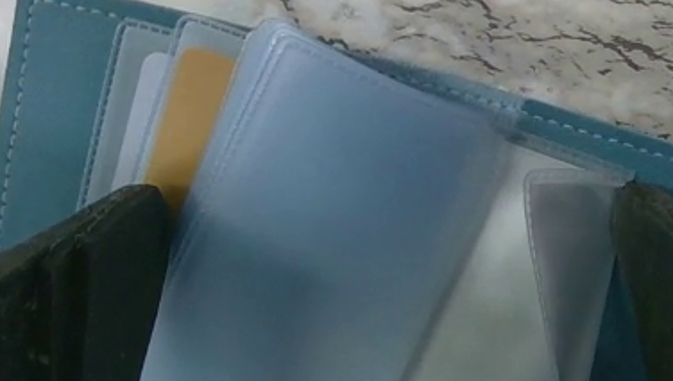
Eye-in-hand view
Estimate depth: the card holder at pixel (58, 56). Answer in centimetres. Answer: 15.2 centimetres, roughly.
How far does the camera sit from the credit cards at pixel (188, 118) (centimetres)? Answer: Approximately 14.7 centimetres.
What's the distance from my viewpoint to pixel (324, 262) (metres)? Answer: Approximately 0.145 metres.
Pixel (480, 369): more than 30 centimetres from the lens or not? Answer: no
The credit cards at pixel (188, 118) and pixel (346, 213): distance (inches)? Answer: About 1.3 inches, straight-line.
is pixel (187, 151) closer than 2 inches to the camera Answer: no
